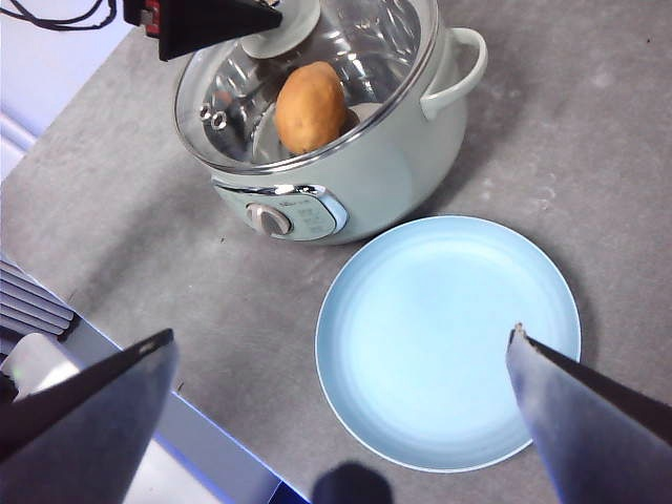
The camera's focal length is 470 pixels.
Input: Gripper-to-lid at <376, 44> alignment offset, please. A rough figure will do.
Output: right: 32mm; up: 92mm
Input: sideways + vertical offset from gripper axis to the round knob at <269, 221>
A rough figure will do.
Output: left: 61mm; down: 46mm
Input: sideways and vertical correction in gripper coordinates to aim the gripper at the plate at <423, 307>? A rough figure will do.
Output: right: 67mm; down: 115mm
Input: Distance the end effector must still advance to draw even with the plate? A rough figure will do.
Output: around 236mm
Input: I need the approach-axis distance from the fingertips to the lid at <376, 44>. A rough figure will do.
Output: around 380mm
